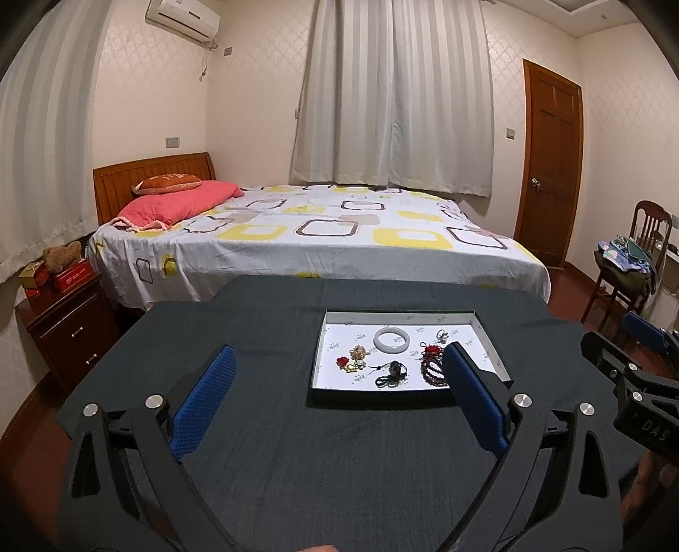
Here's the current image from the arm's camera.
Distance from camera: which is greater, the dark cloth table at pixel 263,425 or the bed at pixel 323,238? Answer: The bed
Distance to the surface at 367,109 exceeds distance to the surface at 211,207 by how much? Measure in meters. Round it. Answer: About 0.34m
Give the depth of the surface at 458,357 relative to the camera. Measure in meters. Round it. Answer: About 0.10m
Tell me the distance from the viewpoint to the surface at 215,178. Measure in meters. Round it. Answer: About 2.14m
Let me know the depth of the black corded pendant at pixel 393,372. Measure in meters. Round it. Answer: About 0.40m
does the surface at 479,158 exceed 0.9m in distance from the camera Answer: Yes
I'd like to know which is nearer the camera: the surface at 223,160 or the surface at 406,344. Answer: The surface at 406,344
